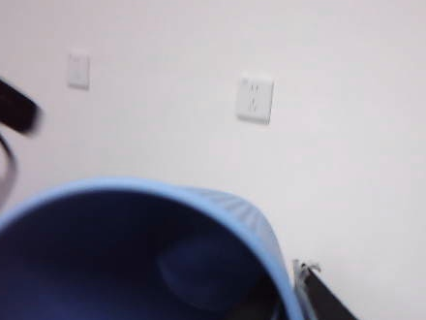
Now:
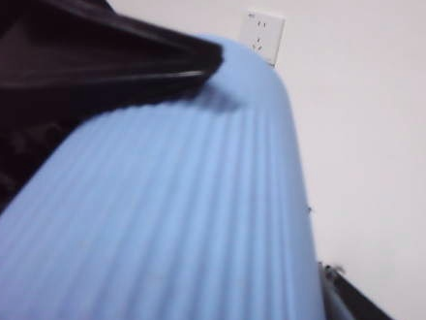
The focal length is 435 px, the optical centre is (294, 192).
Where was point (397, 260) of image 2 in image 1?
[397, 285]
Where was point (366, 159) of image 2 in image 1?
[358, 199]
